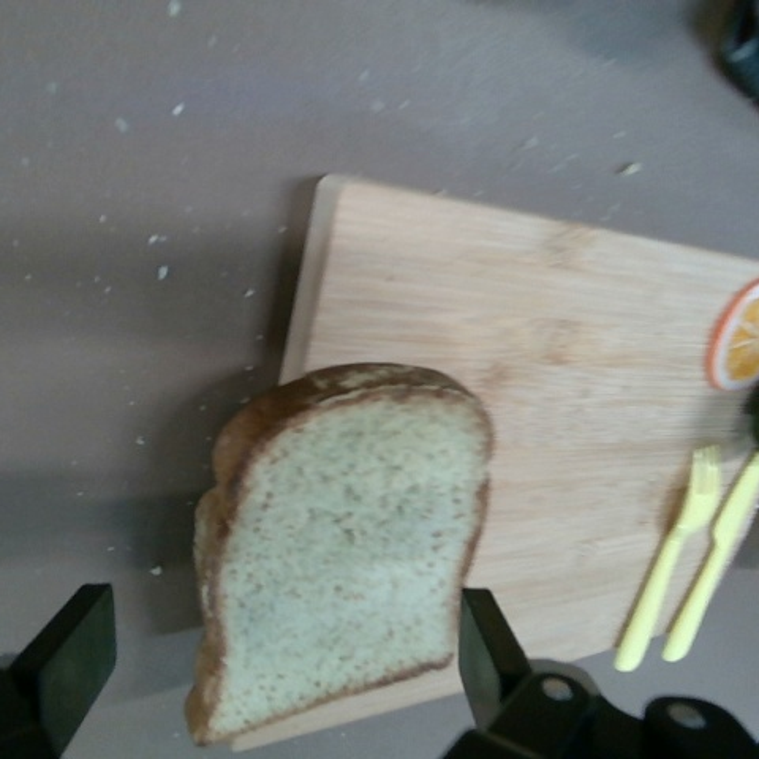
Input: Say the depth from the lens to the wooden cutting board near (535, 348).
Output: About 0.239 m
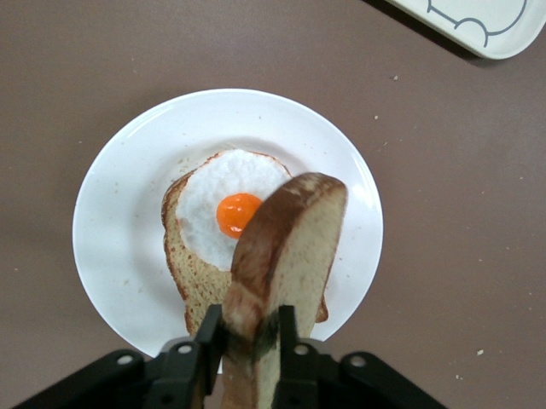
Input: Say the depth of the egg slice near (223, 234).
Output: About 0.240 m
